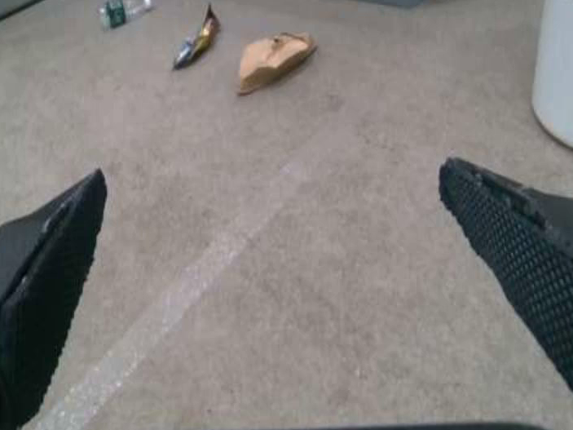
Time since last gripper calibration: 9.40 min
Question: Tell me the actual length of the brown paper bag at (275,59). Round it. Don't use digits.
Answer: Seventeen centimetres.

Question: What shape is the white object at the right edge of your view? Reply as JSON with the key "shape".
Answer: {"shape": "cylindrical"}

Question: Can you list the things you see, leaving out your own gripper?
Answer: I see a crumpled brown paper bag, a shiny gold and silver wrapper, a clear bottle with a green label, and part of a white rounded object.

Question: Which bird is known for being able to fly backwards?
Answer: The hummingbird

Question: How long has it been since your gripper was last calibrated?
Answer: 9.40 minutes

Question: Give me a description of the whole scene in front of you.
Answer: I'm looking down at a grey-beige floor with a pale, worn stripe running diagonally across it. A crumpled brown paper bag, a shiny wrapper and a clear bottle with a green label lie towards the far side, and part of a white object is at the right. The dark, textured fingers of my gripper show at both sides.

